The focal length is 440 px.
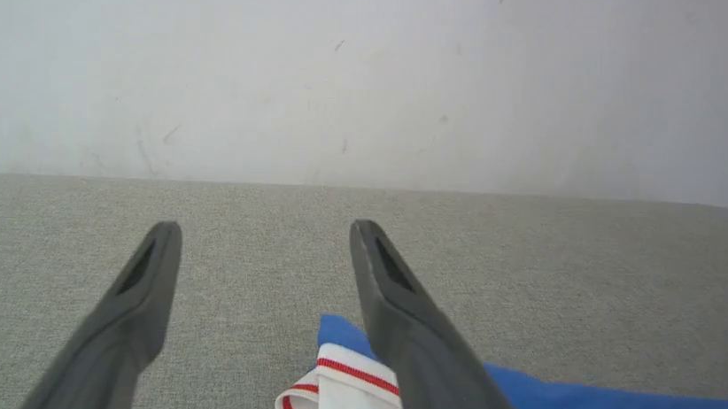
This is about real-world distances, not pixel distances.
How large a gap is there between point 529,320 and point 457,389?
272 mm

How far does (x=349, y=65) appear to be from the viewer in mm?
529

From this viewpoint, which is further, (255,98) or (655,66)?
(655,66)

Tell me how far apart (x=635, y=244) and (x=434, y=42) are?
295 mm

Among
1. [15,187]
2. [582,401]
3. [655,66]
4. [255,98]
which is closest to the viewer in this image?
[582,401]

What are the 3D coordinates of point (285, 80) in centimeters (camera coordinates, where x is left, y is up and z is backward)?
(9.5, 15.1, -51.9)

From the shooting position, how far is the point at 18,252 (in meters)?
0.281

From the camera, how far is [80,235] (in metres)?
0.311

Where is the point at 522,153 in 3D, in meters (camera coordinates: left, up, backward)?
(-0.217, 0.072, -0.657)

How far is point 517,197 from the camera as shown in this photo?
0.513 metres

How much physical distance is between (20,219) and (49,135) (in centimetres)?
22.1

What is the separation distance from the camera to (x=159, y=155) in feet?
1.746

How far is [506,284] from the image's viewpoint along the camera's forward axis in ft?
1.149

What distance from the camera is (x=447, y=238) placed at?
397mm

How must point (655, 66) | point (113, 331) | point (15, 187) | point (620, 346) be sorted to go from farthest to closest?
point (655, 66)
point (15, 187)
point (620, 346)
point (113, 331)

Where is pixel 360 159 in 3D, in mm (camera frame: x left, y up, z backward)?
(7, 61, -604)

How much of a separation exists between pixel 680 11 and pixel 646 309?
0.439 m

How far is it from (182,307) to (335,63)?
35.8cm

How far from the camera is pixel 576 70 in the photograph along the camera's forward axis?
60.5cm

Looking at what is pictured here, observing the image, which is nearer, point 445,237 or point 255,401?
point 255,401

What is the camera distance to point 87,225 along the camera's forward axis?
324 millimetres

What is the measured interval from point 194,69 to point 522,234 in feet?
1.274

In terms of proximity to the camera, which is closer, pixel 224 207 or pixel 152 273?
pixel 152 273
